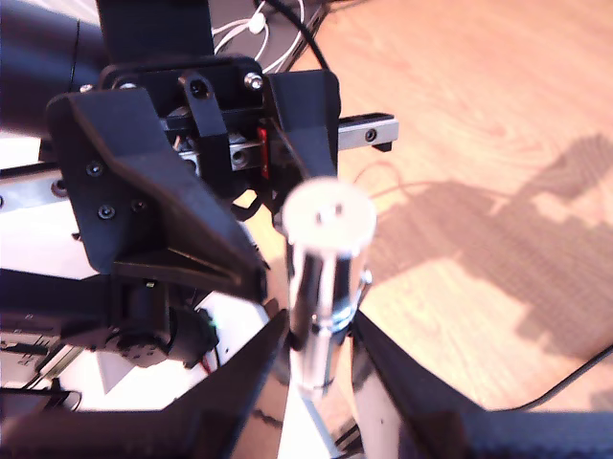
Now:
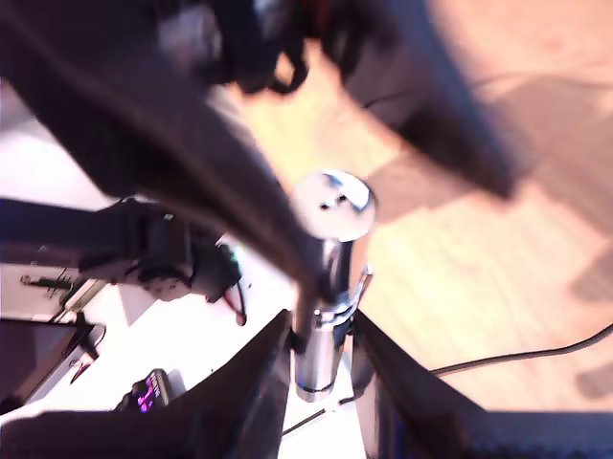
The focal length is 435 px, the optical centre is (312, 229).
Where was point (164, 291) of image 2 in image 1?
[141, 357]
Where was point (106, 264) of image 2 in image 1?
[88, 331]
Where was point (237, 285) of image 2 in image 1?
[214, 350]
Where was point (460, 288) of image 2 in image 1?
[423, 351]
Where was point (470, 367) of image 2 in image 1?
hidden
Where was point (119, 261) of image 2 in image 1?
[100, 329]
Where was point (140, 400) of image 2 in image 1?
out of view
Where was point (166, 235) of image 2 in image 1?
[147, 302]
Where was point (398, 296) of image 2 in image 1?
hidden
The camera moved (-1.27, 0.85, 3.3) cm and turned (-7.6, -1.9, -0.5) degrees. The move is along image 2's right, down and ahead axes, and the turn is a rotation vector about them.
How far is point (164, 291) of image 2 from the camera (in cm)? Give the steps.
Match in image 1: (141, 357)
Lens distortion: small
With the camera's turn undone = (141, 357) rotated by (7.6, 1.9, 0.5) degrees = (161, 294)
Shift in x = 161 - 164 = -3 px, too small to triangulate
Depth by eye ~ 45.0 cm
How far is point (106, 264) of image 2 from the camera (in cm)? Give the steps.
Match in image 1: (88, 331)
Lens distortion: small
With the camera's turn undone = (88, 331) rotated by (7.6, 1.9, 0.5) degrees = (110, 269)
Shift in y = 269 - 264 = 5 px, too small to triangulate
Depth by eye ~ 39.1 cm
